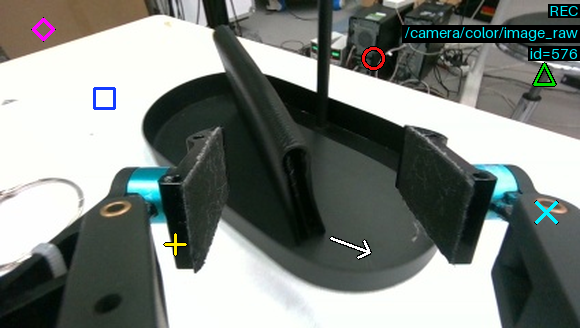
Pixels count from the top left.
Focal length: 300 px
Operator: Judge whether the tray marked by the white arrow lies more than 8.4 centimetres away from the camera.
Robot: Yep.
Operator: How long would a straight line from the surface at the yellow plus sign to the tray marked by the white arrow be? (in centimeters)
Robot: 15.8
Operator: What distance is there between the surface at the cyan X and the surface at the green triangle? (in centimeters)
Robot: 106.3
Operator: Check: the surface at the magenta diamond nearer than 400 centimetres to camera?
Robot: Yep.
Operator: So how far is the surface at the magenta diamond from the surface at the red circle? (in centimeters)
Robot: 169.8
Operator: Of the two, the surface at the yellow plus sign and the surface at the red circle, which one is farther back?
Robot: surface at the red circle
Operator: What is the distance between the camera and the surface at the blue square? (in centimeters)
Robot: 38.0
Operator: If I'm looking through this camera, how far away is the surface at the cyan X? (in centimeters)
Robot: 6.4
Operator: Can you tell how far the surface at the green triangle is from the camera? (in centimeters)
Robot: 84.3
